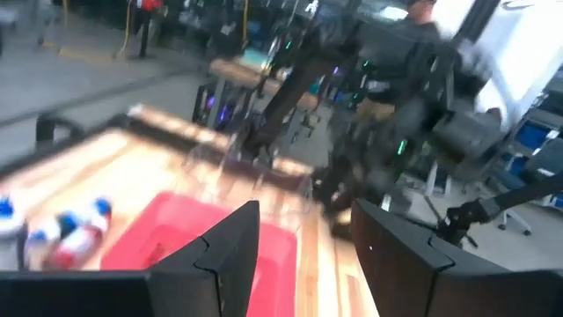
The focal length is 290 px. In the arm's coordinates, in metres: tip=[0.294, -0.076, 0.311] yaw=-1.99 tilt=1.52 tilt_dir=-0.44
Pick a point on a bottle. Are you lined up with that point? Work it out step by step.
Bottle: pixel (79, 246)
Going straight down, the gripper lands: below the image
Gap right in the image ≈ -0.208 m
Gap up in the image ≈ 0.224 m
Image right, in the arm's axes = (cos(yaw), sin(yaw)) = (cos(-1.99), sin(-1.99)) = (-0.407, -0.913)
Image up, in the arm's axes = (-sin(yaw), cos(yaw)) = (0.913, -0.407)
Move = gap right * image right + gap up * image up = -0.208 * (-0.407, -0.913) + 0.224 * (0.913, -0.407) = (0.289, 0.099) m
Target = tip + move = (0.294, -0.076) + (0.289, 0.099) = (0.583, 0.023) m
Length of the move = sqrt(0.289^2 + 0.099^2) = 0.305 m
Lined up (within 0.02 m)? 0.305 >= 0.02, so no
